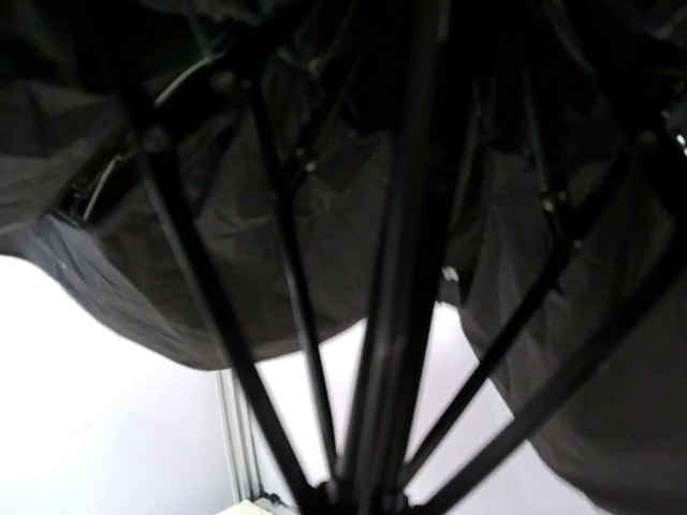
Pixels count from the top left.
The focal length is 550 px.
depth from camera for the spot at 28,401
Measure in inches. approx. 24.5 inches
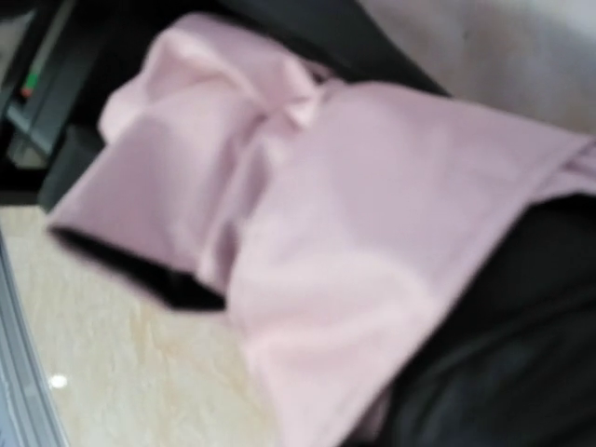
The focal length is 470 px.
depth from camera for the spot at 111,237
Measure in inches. approx. 2.6 inches
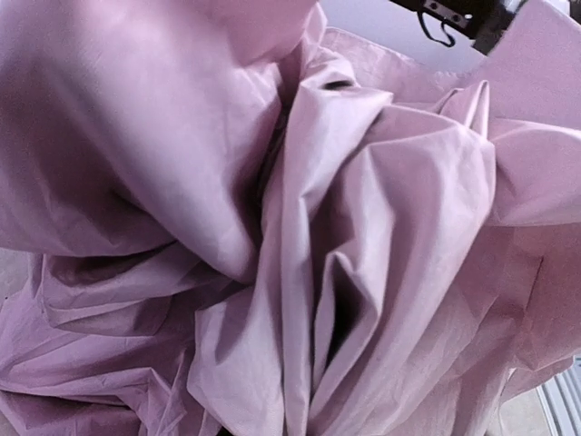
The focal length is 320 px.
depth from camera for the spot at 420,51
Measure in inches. approx. 22.4 inches
